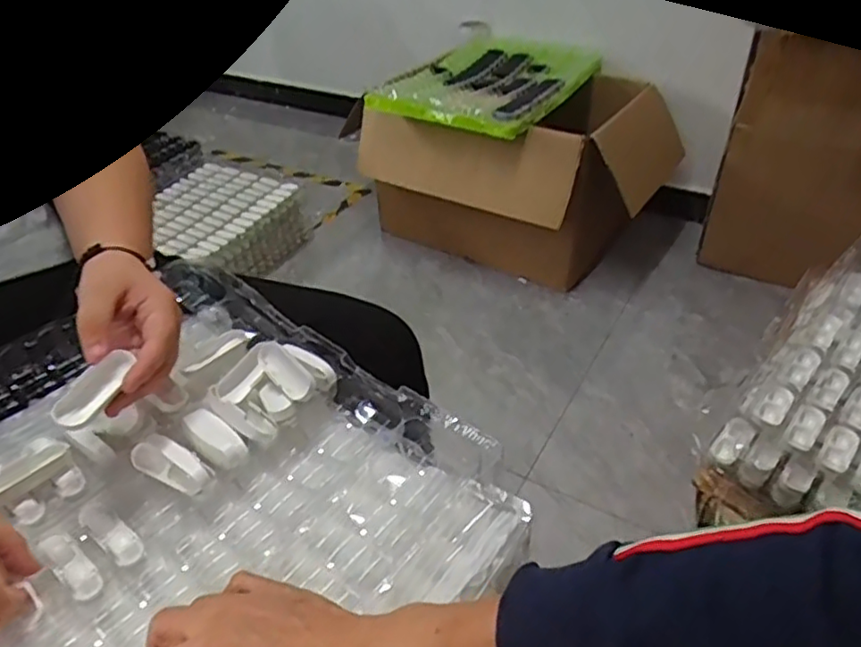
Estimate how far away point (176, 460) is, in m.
0.470
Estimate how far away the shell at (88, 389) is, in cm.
44.9
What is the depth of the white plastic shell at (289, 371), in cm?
52.9
